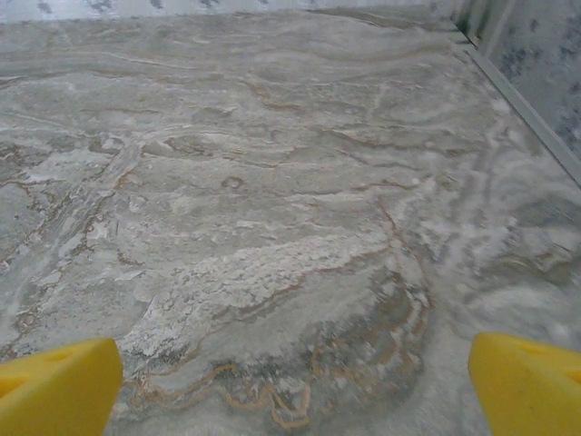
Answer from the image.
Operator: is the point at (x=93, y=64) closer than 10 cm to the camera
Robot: No.
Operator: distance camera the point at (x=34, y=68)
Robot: 32.4 cm.
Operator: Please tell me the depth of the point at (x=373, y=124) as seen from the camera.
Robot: 27.8 cm.
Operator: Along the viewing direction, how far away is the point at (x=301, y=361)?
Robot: 16.8 cm.
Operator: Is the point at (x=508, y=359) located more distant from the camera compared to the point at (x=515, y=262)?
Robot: No.
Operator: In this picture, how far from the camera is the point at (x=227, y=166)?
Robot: 24.8 cm.
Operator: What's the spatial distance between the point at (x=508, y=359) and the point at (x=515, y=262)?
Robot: 14.6 cm.
